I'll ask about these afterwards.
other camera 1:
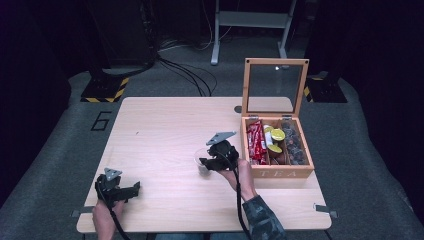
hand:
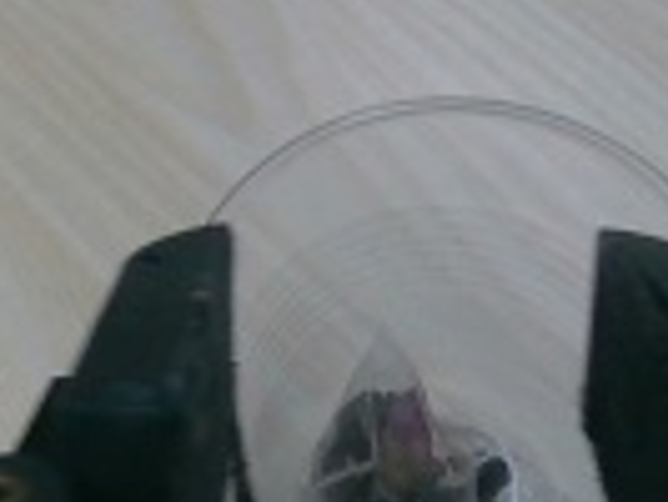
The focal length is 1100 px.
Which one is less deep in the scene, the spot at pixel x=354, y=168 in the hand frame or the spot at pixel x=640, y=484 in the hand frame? the spot at pixel x=640, y=484 in the hand frame
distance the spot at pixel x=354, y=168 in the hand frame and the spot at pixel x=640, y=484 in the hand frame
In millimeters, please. 168 mm
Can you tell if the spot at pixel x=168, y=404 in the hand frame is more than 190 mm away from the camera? no
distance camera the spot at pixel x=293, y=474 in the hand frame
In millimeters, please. 215 mm
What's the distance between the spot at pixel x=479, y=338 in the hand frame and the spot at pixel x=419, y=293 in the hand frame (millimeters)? 16 mm
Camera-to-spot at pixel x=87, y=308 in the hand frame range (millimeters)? 237 mm
